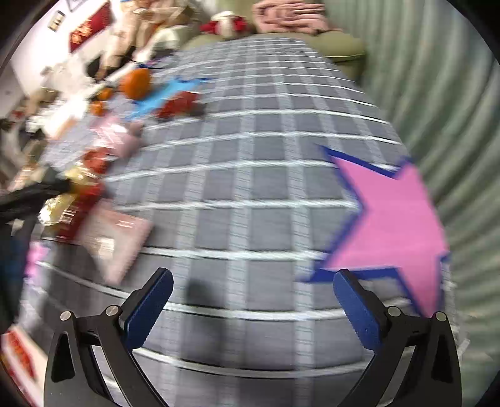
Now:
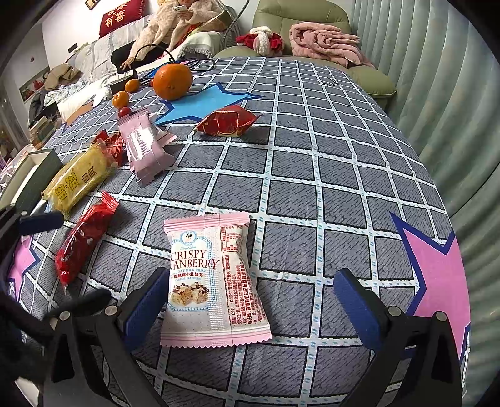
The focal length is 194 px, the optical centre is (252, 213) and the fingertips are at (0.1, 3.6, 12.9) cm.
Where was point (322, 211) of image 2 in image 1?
[252, 154]
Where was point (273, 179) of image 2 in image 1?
[213, 139]
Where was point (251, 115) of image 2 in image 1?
[199, 96]
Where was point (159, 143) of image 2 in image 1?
[128, 135]
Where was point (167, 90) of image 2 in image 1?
[132, 92]
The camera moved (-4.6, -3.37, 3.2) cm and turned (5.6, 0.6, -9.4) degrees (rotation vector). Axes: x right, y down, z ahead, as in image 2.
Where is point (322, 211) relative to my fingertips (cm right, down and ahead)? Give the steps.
Match in image 1: (252, 154)
Lens distortion: small
Without the rotation = (252, 154) rotated by (-5.6, -0.6, 9.4) degrees = (258, 175)
Parallax in x = 258 - 322 = -64 px
Pixels from centre = 258 - 252 = 6 px
Depth = (focal length · move right - pixels from centre · move ahead) / parallax = (194 · (-4.6) - 6 · 3.2) / (-64) = (-892.4 - 19.2) / (-64) = -911.6 / (-64) = 14.2 cm
Right of the camera ≈ 5.4 cm
Down from the camera ≈ -0.2 cm
Offset = (right, down, depth) - fingertips = (5.4, -0.2, 14.2) - (0.1, 3.6, 12.9) = (5.3, -3.8, 1.3) cm
Between the fingers? no
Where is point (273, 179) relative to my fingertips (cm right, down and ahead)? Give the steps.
Match in image 1: (213, 139)
Lens distortion: small
Without the rotation = (213, 139) rotated by (-5.6, -0.6, 9.4) degrees = (223, 155)
Parallax in x = 223 - 273 = -50 px
Pixels from centre = 223 - 252 = -29 px
Depth = (focal length · move right - pixels from centre · move ahead) / parallax = (194 · (-4.6) - (-29) · 3.2) / (-50) = (-892.4 - (-92.8)) / (-50) = -799.6 / (-50) = 16.0 cm
Right of the camera = (x - centre x) · depth / focal length = (273 - 252) · 16.0 / 194 = 1.7 cm
Down from the camera = (y - centre y) · depth / focal length = (179 - 213) · 16.0 / 194 = -2.8 cm
Offset = (right, down, depth) - fingertips = (1.7, -2.8, 16.0) - (0.1, 3.6, 12.9) = (1.6, -6.4, 3.1) cm
Between the fingers? no
